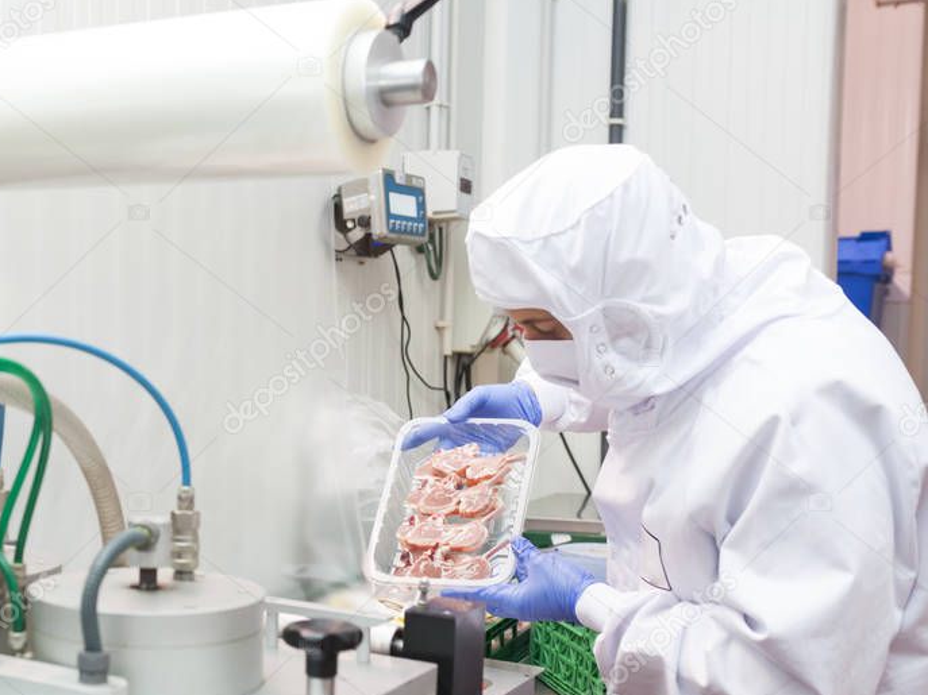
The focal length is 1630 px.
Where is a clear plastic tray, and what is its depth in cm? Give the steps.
Position in the image: (496, 522)
Opposite edges: (377, 595), (524, 421)
Size in pixels = sqrt((524 - 377)**2 + (595 - 421)**2) = 228 px
Real size ~ 25.2 cm
Depth = focal length * real size / size in pixels = 1630 * 25.2 / 228 = 180.2 cm
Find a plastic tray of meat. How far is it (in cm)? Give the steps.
Position in the image: (451, 509)
Opposite edges: (385, 598), (516, 420)
Size in pixels = sqrt((516 - 385)**2 + (598 - 420)**2) = 221 px
Real size ~ 23.8 cm
Depth = focal length * real size / size in pixels = 1630 * 23.8 / 221 = 175.5 cm
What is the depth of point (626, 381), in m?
1.379
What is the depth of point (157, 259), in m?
1.892
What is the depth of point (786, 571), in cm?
125.0
